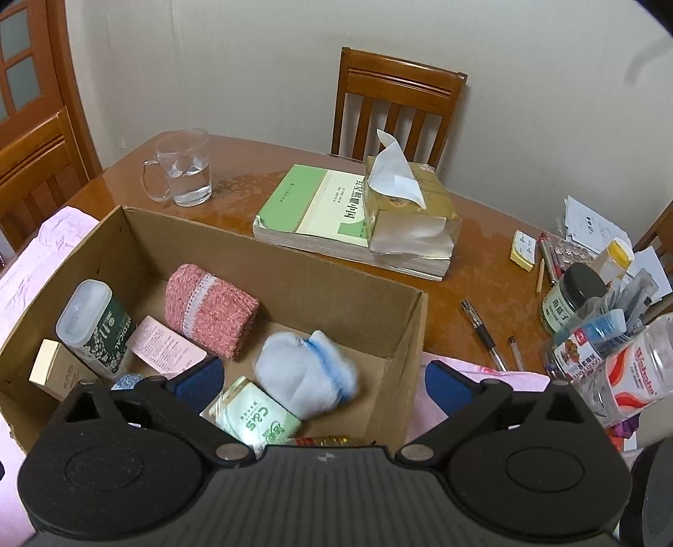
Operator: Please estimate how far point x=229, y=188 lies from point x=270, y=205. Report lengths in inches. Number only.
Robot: 4.3
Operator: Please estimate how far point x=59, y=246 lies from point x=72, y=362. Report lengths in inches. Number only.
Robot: 10.7
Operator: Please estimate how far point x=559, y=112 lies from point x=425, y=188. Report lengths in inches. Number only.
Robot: 31.5
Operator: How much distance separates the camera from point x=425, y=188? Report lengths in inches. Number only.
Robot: 12.6
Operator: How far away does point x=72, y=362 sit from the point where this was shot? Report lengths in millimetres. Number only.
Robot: 197
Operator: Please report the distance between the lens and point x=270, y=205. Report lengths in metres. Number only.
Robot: 0.382
